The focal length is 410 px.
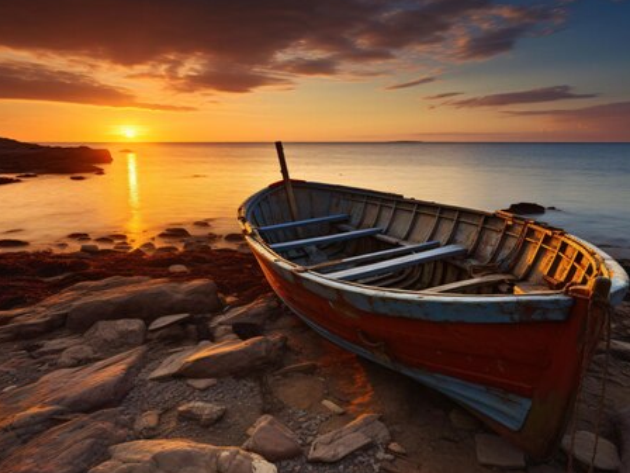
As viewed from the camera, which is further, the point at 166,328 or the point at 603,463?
the point at 166,328

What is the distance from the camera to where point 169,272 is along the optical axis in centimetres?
1218

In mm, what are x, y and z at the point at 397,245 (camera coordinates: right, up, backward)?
(1935, -218, -9564)

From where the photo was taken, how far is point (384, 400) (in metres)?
5.66

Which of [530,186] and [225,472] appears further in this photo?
[530,186]

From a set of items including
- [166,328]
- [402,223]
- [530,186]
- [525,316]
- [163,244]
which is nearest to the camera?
[525,316]

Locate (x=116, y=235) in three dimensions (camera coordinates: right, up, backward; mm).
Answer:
(-9225, 26, -19022)

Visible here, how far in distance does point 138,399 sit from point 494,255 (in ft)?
20.7

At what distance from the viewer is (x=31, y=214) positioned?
23.7 meters

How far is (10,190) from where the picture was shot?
33454 millimetres

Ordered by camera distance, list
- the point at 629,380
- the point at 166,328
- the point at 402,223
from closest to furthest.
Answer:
the point at 629,380
the point at 166,328
the point at 402,223

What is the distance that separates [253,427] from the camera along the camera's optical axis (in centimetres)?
510

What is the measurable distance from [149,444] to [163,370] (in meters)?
1.84

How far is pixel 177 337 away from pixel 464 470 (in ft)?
17.6

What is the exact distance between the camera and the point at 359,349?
5.87m

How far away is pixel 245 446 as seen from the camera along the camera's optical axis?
15.4 feet

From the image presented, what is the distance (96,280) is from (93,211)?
1714cm

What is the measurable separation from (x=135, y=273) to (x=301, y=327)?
6.30 metres

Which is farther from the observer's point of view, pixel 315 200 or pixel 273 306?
pixel 315 200

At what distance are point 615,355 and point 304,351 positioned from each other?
17.3 feet

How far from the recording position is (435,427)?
5.15 m

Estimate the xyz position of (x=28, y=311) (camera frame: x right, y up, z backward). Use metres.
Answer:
(-6.03, -1.59, -8.65)

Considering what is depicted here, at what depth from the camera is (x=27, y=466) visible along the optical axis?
415 centimetres
